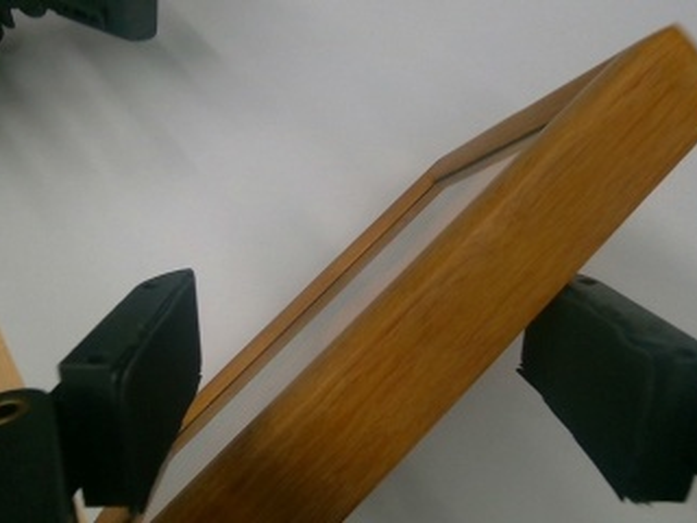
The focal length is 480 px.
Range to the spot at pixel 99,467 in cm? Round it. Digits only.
6

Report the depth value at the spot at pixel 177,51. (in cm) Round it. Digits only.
26

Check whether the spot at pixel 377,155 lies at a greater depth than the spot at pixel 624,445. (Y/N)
Y

